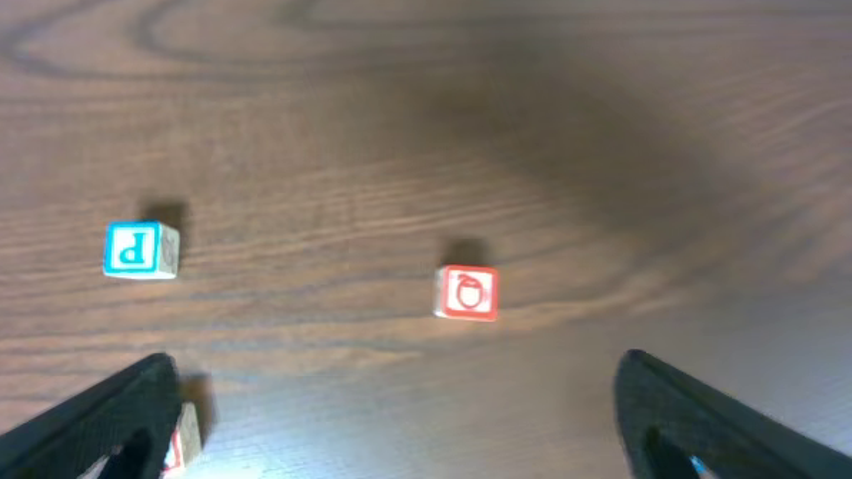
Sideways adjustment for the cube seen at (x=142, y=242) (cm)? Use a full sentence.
Lining my fingers up with the cube seen at (x=142, y=242) takes a sideways move of 14.3 centimeters left.
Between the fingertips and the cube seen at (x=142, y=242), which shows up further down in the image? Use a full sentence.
The fingertips are further down in the image.
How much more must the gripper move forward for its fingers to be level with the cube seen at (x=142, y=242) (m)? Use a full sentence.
The axial distance from the jaws to the cube seen at (x=142, y=242) is 0.162 meters.
